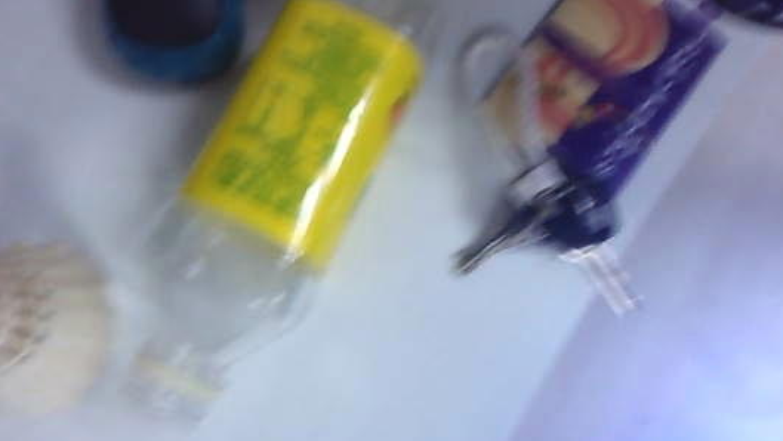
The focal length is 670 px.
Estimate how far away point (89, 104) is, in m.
0.280
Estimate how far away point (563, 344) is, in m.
0.275
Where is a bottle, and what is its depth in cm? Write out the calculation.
Position in the image: (247, 236)
Edges: (207, 143), (345, 222)
Apparent size = sqrt((345 - 207)**2 + (222 - 143)**2) = 159 px
Real size ~ 5.3 cm
Distance = focal length * real size / apparent size = 670 * 5.3 / 159 = 22.3 cm
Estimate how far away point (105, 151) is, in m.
0.276
